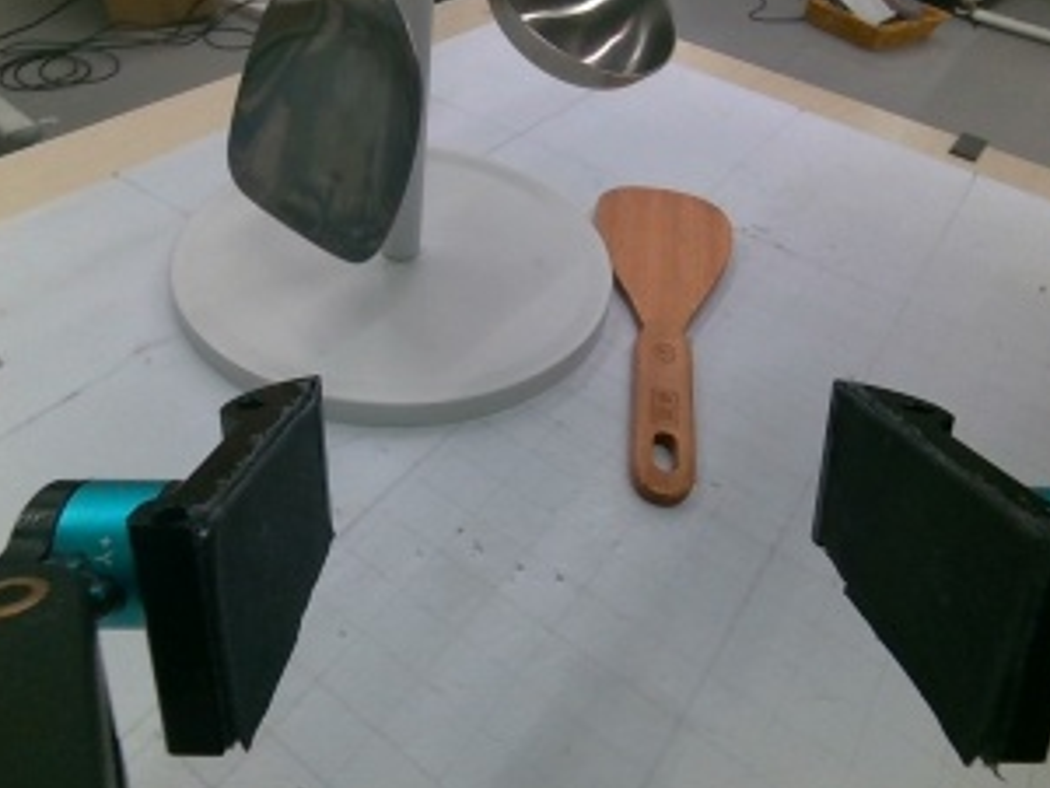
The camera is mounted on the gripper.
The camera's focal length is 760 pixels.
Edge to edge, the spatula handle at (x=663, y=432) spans 2.3 centimeters.
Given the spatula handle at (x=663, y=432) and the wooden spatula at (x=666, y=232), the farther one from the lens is the wooden spatula.
